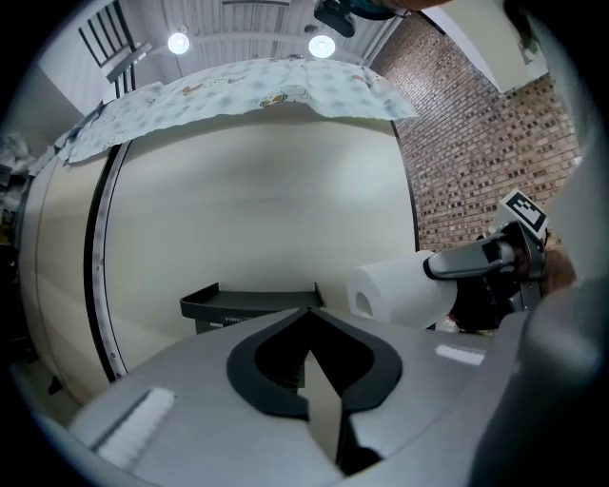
**Question:** Where along the depth axis is the roll at 400,289, counting from the camera, in metres? A rough figure will do.
**Answer:** 0.12 metres.

**Question:** Give me the depth of point 194,318. Give it in metres. A rough figure will do.
**Answer:** Estimated at 0.13 metres.

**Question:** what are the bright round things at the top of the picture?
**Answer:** ceiling lights

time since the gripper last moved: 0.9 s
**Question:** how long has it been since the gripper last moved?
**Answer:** 0.9 s

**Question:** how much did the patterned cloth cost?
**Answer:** can't tell from the photo

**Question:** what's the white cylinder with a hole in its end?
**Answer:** it looks like a roll of paper.

